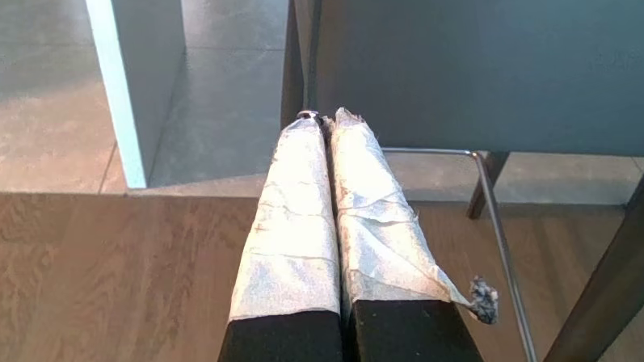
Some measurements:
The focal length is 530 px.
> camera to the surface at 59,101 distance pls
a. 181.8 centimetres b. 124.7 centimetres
b. 124.7 centimetres
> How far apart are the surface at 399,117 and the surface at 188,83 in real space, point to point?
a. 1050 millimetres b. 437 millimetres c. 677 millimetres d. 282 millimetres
a. 1050 millimetres
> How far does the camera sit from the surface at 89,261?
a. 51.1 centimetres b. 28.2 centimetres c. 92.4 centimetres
c. 92.4 centimetres
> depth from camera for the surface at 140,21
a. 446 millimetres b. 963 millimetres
b. 963 millimetres
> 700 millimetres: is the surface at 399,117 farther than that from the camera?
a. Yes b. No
b. No
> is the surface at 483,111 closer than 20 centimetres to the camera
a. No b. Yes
a. No
